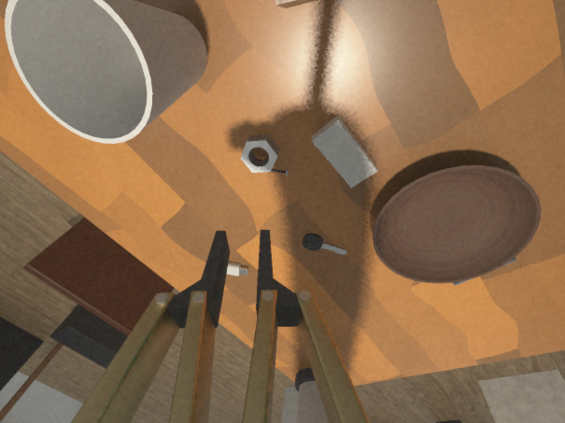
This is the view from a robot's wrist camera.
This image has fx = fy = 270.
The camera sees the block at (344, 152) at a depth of 25.2 centimeters.
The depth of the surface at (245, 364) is 222.0 centimeters.
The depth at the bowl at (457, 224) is 29.1 centimeters.
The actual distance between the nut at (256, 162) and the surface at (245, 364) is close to 235.8 centimeters.
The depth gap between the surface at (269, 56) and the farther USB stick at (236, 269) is 13.9 centimeters.
